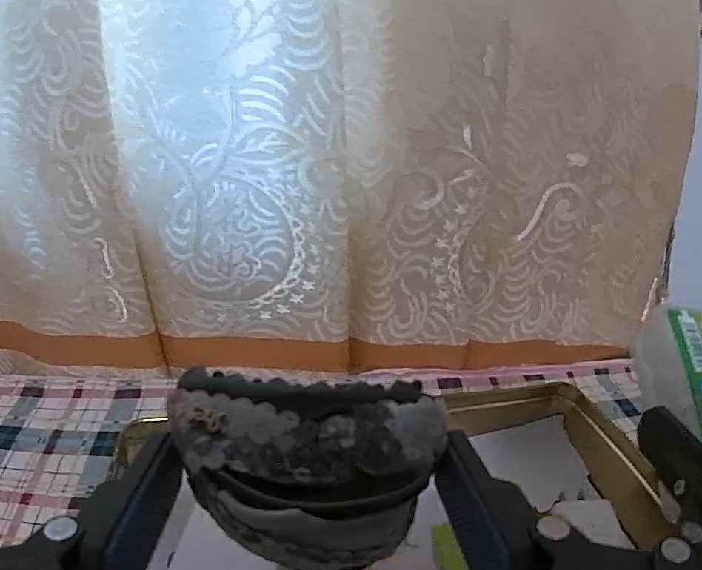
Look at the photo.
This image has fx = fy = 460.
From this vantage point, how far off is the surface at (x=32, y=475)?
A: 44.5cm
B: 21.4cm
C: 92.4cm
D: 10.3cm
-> B
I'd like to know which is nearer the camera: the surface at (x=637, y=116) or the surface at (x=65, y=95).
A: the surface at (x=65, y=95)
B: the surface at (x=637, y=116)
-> A
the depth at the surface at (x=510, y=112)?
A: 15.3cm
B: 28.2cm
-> B
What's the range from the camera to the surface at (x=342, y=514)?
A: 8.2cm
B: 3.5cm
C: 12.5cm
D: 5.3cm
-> A
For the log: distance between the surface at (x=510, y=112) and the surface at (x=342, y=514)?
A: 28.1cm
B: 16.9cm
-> A
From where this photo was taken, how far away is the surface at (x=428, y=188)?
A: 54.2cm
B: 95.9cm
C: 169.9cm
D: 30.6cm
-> D
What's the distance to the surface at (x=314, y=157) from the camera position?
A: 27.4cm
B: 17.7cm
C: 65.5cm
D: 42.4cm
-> A
